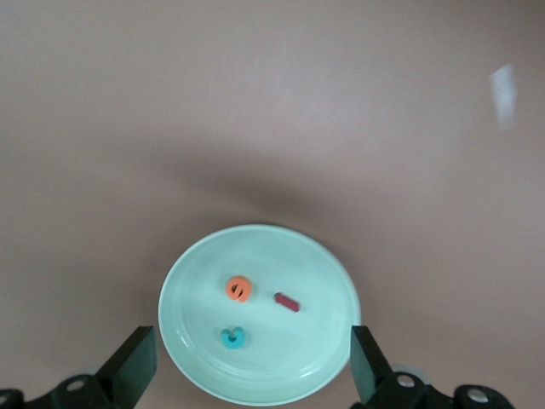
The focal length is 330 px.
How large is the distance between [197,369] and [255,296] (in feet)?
0.328

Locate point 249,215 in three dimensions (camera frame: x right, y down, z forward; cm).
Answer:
(-2.5, 0.7, 33.0)

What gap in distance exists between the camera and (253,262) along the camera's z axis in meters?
0.335

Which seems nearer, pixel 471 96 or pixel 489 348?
pixel 471 96

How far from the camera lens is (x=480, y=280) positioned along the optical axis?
1.112 ft

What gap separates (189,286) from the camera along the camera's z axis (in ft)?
1.105

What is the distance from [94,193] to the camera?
0.329 meters

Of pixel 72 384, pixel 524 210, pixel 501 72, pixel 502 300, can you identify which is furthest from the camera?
pixel 502 300

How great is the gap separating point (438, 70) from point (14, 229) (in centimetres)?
44.6

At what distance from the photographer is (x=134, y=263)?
0.344 meters

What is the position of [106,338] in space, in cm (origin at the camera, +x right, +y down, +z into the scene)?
(-18.8, 14.5, 36.4)

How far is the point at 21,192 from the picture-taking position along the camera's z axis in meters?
0.330

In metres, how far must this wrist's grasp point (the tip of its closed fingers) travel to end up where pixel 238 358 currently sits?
0.221

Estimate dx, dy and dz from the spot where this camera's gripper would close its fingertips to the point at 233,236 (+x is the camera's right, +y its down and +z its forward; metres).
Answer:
(-0.030, -0.035, 0.155)

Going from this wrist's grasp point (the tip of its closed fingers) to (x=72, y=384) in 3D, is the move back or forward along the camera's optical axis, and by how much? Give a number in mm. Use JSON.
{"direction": "back", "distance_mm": 62}

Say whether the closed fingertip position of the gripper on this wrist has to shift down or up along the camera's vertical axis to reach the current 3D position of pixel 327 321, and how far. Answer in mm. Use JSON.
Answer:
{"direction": "down", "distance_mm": 56}

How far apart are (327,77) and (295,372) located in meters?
0.302

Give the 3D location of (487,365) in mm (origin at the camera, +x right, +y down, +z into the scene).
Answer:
(233, 172, 360)

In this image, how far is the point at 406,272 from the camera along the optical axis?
0.339 meters

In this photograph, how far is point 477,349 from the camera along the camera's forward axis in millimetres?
356

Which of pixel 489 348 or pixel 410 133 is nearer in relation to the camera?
pixel 410 133

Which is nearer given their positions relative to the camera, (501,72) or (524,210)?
(501,72)

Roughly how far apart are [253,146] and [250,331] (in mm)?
194

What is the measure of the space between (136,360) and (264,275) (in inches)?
8.39

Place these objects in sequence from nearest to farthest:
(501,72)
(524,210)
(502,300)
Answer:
(501,72)
(524,210)
(502,300)

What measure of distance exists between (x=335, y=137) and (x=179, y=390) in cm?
32.9

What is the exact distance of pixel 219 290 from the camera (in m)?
0.343
